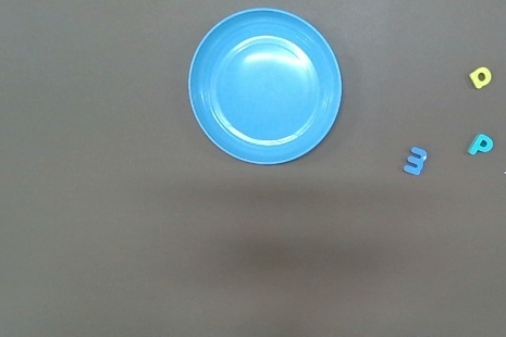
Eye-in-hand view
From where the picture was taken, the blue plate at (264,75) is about 22.1 in away.
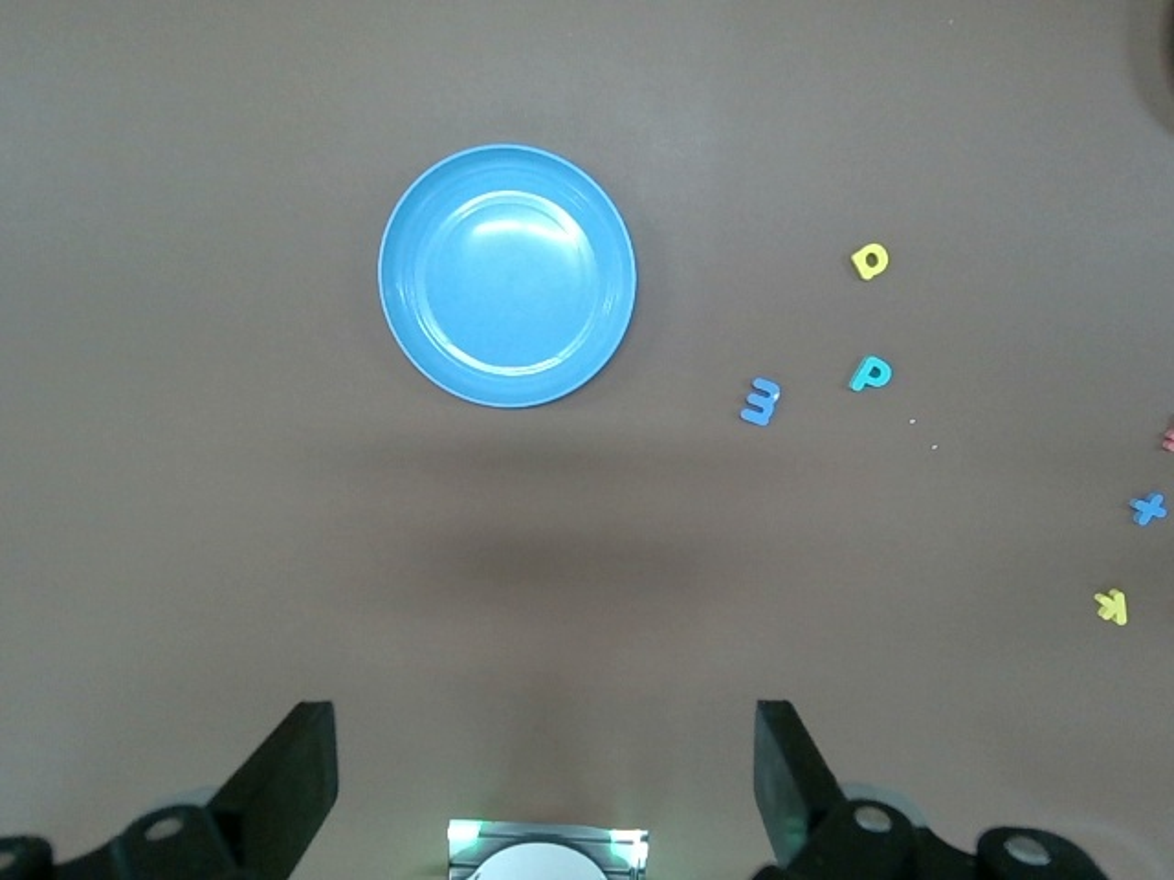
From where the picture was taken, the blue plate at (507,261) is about 22.1 in away.
